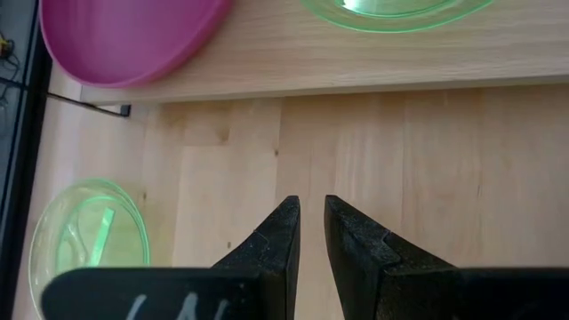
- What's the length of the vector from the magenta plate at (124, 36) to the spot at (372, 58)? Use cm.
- It's about 20 centimeters.
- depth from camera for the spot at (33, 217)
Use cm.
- I'd estimate 32 centimeters.
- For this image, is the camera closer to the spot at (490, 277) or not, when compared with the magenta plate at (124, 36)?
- yes
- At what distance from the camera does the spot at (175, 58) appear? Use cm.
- The spot at (175, 58) sits about 19 centimeters away.
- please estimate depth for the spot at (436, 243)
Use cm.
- Around 18 centimeters.
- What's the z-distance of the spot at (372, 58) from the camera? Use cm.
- It's 17 centimeters away.
